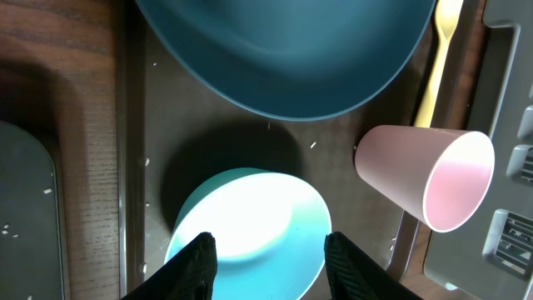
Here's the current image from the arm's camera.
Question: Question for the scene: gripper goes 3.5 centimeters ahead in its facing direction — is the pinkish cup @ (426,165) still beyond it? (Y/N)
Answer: Y

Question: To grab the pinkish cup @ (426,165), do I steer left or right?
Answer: right

